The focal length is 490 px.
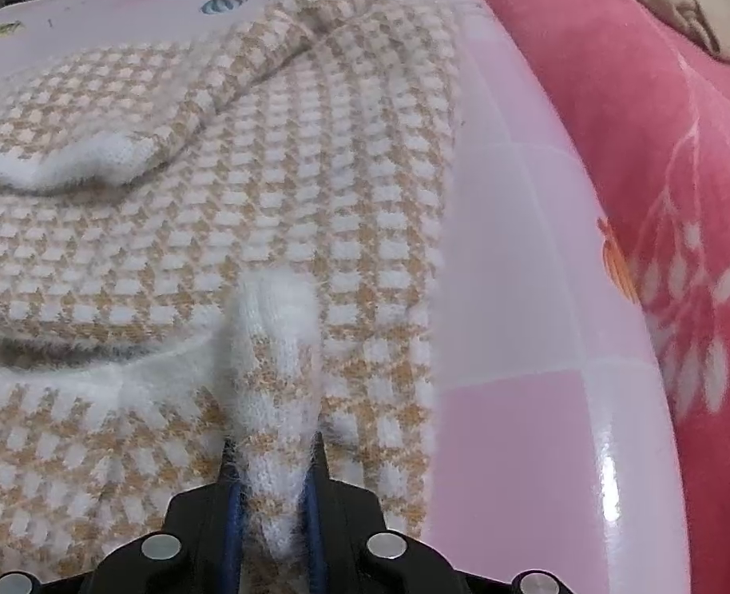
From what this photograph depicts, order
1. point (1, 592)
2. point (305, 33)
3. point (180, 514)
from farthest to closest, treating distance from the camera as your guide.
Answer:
point (305, 33)
point (180, 514)
point (1, 592)

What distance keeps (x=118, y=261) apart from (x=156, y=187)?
0.04 metres

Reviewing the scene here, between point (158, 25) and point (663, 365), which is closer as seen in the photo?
point (663, 365)

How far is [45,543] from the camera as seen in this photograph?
10.3 centimetres

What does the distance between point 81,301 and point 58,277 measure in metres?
0.02

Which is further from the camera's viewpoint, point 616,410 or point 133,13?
point 133,13

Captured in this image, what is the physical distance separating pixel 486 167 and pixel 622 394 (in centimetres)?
9.9

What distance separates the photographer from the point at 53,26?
1.163 feet

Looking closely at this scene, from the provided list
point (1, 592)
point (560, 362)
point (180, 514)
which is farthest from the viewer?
point (560, 362)

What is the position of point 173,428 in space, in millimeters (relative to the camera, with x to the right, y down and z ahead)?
(-50, 35, 118)

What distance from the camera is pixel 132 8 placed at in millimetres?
356

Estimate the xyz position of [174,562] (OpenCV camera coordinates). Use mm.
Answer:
(-28, 40, 62)

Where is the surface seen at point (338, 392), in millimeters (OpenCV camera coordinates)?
(-7, 24, 124)

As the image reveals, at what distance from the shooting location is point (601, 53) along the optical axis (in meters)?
0.23

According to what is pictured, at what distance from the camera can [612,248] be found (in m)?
0.18

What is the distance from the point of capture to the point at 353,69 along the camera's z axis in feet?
0.64

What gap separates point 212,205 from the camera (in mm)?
159

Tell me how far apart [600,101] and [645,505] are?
0.631 ft

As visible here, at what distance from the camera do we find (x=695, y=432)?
0.14 meters

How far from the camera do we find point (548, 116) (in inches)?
8.60

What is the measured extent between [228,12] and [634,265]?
1.078 ft

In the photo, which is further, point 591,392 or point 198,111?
point 198,111
